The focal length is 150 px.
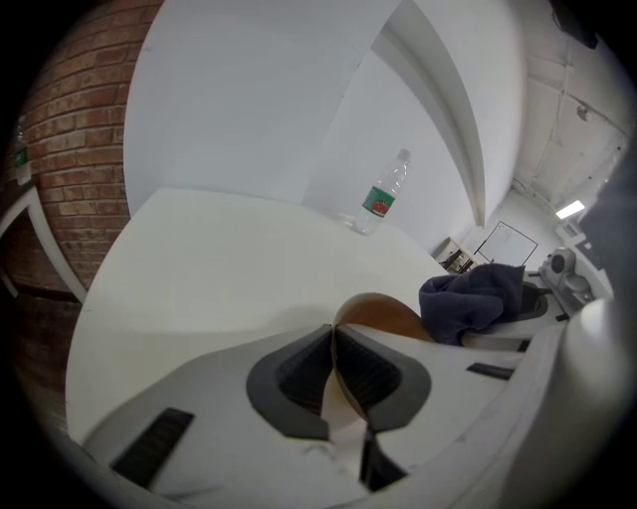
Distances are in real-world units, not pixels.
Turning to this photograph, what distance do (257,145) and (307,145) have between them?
0.105 metres

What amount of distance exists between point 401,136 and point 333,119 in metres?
0.425

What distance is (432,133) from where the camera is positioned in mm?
589

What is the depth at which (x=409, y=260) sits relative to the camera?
41.0cm

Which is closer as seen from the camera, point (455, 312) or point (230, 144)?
point (455, 312)

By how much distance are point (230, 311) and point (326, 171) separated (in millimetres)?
387

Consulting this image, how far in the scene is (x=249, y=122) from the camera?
8.20 inches

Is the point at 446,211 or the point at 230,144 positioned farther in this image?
the point at 446,211

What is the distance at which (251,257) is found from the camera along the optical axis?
18.7cm

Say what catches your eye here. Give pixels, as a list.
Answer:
- clear plastic water bottle (383, 194)
- brick wall (69, 149)
- cloth (476, 299)

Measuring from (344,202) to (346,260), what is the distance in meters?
0.264

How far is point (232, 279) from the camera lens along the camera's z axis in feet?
0.498

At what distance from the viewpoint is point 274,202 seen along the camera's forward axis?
33.9cm

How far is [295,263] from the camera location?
0.214m

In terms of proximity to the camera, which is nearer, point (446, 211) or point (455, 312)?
point (455, 312)

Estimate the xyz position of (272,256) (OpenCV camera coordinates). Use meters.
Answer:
(-0.076, 0.008, 0.205)

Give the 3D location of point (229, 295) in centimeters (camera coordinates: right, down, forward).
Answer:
(-10.1, 4.7, 13.7)

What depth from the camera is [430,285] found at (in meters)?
0.119
